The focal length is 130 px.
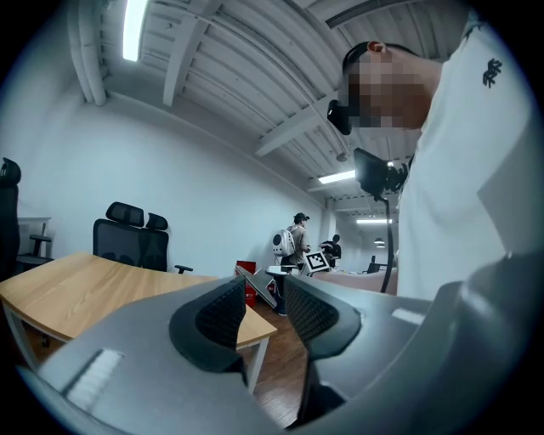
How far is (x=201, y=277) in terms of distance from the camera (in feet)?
2.751

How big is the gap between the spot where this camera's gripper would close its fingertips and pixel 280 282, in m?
0.279

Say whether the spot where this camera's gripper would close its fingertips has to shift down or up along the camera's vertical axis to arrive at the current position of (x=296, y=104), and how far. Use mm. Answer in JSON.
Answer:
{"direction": "up", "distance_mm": 1284}

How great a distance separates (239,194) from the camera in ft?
5.718

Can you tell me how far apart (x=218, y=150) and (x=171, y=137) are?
604 millimetres

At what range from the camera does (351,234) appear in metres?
3.606

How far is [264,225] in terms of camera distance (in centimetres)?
202.9

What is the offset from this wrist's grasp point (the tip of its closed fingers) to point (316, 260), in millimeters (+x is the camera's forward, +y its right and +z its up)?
(235, 117, -73)

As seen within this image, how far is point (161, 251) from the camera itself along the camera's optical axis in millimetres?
1040

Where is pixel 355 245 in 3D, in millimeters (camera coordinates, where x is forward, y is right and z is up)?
(3571, 2596, -907)

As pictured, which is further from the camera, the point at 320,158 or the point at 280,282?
the point at 320,158

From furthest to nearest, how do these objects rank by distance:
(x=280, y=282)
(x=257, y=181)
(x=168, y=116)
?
(x=257, y=181)
(x=168, y=116)
(x=280, y=282)

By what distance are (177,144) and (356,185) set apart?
3.122 metres

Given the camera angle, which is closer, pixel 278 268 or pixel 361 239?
pixel 278 268

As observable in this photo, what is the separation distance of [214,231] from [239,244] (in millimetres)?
396

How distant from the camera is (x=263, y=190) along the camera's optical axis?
6.566 ft

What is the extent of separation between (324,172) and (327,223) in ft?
4.317

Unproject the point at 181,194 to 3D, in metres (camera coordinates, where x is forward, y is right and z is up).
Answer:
(1.267, -1.027, 0.240)

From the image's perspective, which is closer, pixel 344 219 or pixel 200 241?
pixel 200 241

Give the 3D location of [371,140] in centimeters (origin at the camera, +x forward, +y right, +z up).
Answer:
(132.3, 131.1, 101.0)

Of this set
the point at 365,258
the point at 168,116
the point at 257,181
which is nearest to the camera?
the point at 168,116

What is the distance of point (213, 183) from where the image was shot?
151.4 centimetres

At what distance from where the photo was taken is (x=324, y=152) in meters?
1.796

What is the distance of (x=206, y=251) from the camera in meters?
1.456

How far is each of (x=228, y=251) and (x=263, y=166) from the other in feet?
4.515

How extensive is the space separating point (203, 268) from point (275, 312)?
1.130m

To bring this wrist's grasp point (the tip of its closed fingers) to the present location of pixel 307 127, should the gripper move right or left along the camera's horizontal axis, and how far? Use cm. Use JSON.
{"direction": "right", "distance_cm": 36.7}
